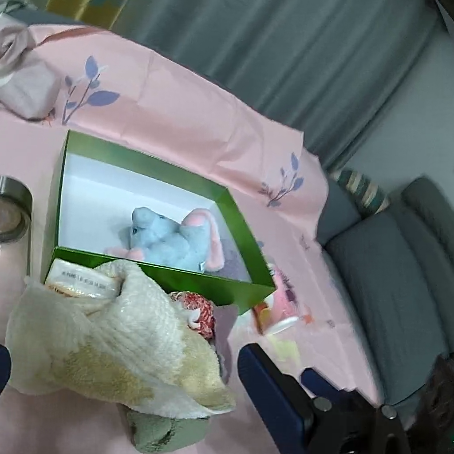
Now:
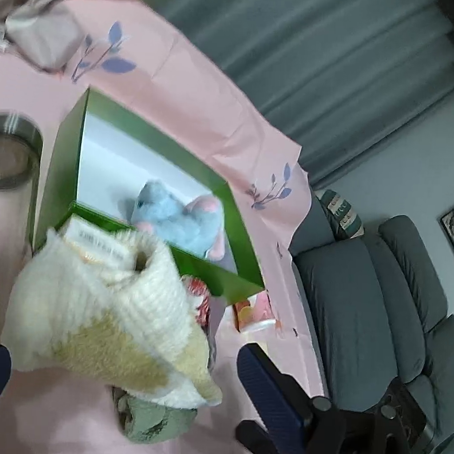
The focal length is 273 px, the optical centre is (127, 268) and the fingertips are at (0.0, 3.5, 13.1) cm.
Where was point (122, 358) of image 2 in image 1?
[106, 376]
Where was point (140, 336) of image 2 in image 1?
[119, 355]
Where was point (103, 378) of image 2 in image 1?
[96, 396]
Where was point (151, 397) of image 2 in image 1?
[149, 410]
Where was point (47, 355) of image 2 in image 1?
[50, 380]
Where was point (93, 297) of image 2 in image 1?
[76, 326]
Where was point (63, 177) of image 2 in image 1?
[53, 222]
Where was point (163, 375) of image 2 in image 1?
[148, 388]
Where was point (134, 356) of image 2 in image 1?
[116, 373]
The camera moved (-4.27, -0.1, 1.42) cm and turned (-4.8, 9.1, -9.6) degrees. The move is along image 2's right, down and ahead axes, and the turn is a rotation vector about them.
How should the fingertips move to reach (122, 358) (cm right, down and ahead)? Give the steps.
Same point in image 1: (106, 376)
Lens distortion: small
Without the rotation = (106, 376) rotated by (4.8, -9.1, 9.6) degrees = (47, 345)
Shift in x = 47 - 122 = -75 px
Pixels from centre = 47 - 127 = -80 px
Depth = (focal length * move right - pixels from centre * move ahead) / shift = (273 * (-4.27) - (-80) * 1.42) / (-75) = (-1165.71 - (-113.6)) / (-75) = -1052.11 / (-75) = 14.0 cm
Right of the camera ≈ -0.3 cm
Down from the camera ≈ 4.8 cm
From the fingertips = (right, down, depth) - fingertips = (-0.3, 4.8, 14.0) - (0.0, 3.5, 13.1) = (-0.3, 1.3, 0.9) cm
If I closed now, would that point be between the fingertips? maybe
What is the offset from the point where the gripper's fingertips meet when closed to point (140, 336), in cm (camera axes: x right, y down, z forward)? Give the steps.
Same point in image 1: (119, 355)
Lens distortion: small
Without the rotation = (119, 355) rotated by (4.8, -9.1, 9.6) degrees = (63, 326)
Shift in x = 63 - 140 = -77 px
Pixels from centre = 63 - 127 = -64 px
Depth = (focal length * move right - pixels from centre * move ahead) / shift = (273 * (-4.27) - (-64) * 1.42) / (-77) = (-1165.71 - (-90.88)) / (-77) = -1074.83 / (-77) = 14.0 cm
Right of the camera = (x - centre x) * depth / focal length = (140 - 127) * 14.0 / 273 = 0.7 cm
Down from the camera = (y - centre y) * depth / focal length = (336 - 268) * 14.0 / 273 = 3.5 cm
From the fingertips = (right, down, depth) - fingertips = (0.7, 3.5, 14.0) - (0.0, 3.5, 13.1) = (0.7, 0.0, 0.9) cm
If I closed now, would that point be between the fingertips? maybe
